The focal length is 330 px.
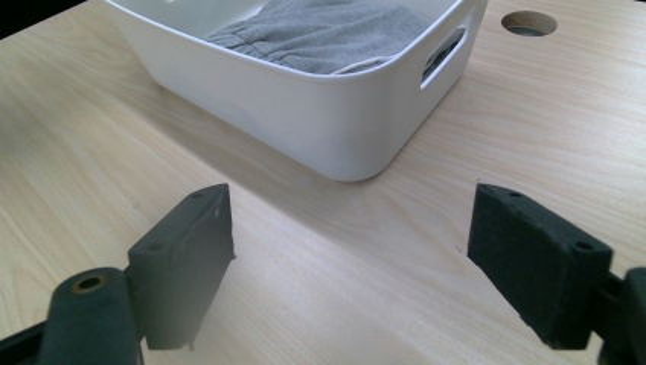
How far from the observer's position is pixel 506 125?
248mm

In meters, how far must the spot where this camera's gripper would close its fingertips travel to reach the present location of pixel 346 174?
0.11

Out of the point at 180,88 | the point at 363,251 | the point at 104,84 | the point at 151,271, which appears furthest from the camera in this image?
the point at 104,84

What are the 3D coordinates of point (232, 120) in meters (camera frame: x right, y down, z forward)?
(-0.071, -0.048, 0.262)

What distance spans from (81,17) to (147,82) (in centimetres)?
22.9

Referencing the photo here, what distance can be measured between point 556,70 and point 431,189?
0.17 meters

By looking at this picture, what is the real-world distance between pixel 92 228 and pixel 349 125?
0.20 metres

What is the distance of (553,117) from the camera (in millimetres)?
247

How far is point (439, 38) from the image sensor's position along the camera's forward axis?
0.594 ft

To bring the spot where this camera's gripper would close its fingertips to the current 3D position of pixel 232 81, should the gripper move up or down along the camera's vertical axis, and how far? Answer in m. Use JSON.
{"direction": "up", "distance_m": 0.068}

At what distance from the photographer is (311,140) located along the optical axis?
20.1 centimetres

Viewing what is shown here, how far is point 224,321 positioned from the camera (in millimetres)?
184

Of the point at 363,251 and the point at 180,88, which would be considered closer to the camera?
the point at 363,251

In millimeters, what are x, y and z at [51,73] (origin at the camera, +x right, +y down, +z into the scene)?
(-305, -122, 369)

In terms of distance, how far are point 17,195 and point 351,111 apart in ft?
0.91

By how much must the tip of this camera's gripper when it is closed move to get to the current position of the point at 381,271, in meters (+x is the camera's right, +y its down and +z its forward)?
(0.026, 0.046, 0.080)

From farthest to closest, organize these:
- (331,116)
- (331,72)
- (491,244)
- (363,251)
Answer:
(331,72), (363,251), (331,116), (491,244)

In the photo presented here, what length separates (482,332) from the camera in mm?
168

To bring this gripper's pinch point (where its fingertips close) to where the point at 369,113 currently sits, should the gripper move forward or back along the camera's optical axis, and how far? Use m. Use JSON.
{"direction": "forward", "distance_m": 0.059}

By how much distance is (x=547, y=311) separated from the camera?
7.1cm

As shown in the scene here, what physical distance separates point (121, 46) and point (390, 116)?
1.194 feet

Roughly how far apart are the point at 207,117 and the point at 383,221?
17.9cm

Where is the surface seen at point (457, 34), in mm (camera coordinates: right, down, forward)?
(95, -104, 231)

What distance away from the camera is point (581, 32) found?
308mm

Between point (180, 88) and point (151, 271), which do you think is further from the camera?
point (180, 88)

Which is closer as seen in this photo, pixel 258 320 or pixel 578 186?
pixel 258 320

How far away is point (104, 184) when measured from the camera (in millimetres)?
256
